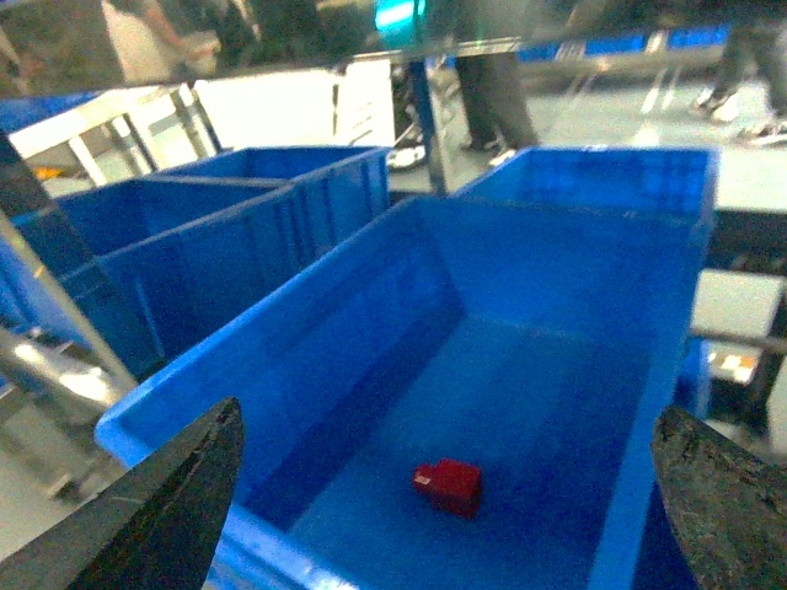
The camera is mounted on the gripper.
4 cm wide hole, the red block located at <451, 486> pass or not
No
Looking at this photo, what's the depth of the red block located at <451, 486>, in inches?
Approximately 16.2 in
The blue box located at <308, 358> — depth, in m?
Approximately 0.485 m
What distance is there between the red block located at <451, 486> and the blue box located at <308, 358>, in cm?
Approximately 18.2 cm
